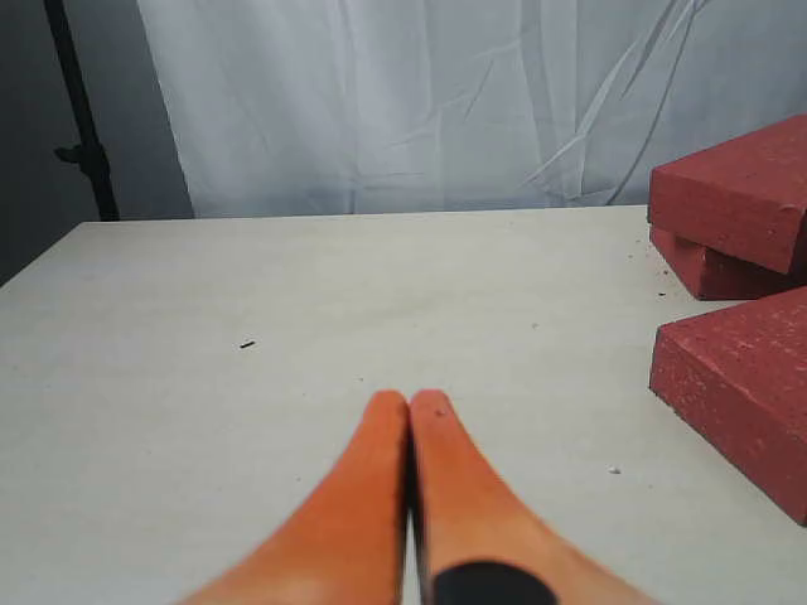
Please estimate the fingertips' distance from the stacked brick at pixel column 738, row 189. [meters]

0.419 meters

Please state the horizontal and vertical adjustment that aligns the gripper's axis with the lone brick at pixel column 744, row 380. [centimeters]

18.7 centimeters to the right / 10.4 centimeters down

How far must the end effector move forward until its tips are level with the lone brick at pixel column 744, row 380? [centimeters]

20.3 centimeters

